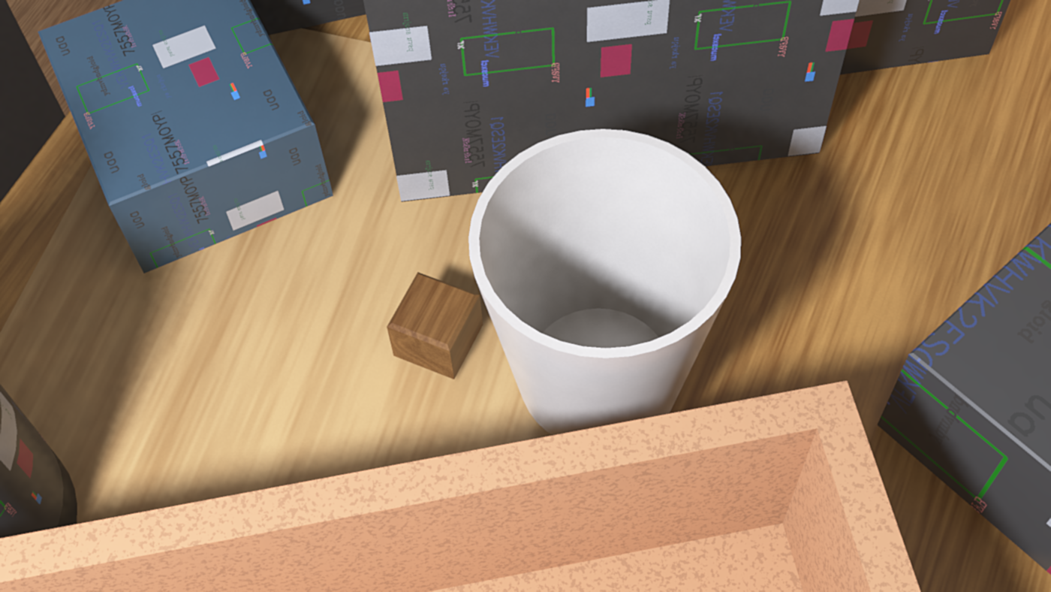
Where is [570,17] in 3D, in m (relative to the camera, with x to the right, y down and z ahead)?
(0.014, -0.088, 0.435)

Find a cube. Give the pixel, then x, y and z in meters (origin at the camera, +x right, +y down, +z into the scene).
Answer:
(435,325), at (-0.030, 0.010, 0.457)

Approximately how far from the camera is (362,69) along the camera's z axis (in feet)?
1.786

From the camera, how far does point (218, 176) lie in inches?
18.65

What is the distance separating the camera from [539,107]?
0.472 meters

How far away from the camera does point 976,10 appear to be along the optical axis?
51.7 centimetres

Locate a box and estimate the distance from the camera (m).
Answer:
(187, 122), 0.476 m

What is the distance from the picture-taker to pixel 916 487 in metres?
0.450

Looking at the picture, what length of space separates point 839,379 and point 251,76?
23.2cm

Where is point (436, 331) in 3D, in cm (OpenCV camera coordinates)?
(-3.0, 1.2, 45.6)

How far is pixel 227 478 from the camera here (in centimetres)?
45.6

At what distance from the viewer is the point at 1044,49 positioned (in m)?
0.543

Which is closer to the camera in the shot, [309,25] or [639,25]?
[639,25]

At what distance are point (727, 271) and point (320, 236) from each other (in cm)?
17.6

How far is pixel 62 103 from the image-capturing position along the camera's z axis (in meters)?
1.670

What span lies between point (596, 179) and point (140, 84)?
0.173 metres

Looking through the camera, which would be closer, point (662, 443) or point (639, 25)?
point (662, 443)

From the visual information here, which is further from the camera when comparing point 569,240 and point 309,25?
point 309,25
